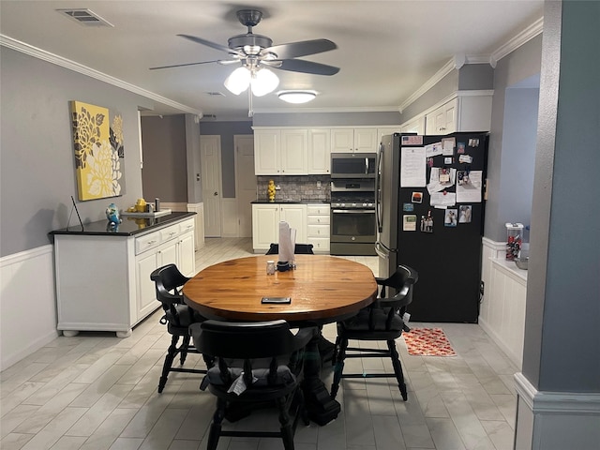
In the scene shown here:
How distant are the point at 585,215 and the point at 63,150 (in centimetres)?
387

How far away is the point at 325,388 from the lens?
8.29 feet

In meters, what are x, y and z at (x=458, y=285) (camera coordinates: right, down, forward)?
(1.43, 0.54, 3.87)

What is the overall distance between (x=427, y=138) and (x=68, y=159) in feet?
10.4

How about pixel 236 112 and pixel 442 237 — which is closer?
pixel 442 237

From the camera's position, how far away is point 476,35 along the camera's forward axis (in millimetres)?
3131

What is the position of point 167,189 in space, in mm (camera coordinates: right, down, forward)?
(-2334, -618, 7562)

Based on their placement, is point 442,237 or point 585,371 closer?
point 585,371

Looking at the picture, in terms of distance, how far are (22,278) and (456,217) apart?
356cm

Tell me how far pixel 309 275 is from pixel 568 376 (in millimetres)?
1566

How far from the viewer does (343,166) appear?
22.5 feet

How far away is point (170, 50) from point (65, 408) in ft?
8.90

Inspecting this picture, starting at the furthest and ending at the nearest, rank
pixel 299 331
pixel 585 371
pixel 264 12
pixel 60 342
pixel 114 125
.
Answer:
pixel 114 125 → pixel 60 342 → pixel 264 12 → pixel 299 331 → pixel 585 371

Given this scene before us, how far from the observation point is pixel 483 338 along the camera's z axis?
3607mm

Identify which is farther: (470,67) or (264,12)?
(470,67)

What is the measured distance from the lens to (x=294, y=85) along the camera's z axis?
506 cm

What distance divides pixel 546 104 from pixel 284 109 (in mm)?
5849

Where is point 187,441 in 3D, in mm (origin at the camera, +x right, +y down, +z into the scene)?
(-594, 1137, 2262)

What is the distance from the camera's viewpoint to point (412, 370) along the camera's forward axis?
3053 mm

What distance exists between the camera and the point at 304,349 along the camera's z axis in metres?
2.32

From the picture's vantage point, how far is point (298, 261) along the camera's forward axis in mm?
3211

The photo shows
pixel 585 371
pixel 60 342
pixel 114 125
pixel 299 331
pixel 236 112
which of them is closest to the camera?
pixel 585 371

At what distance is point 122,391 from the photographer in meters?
2.78
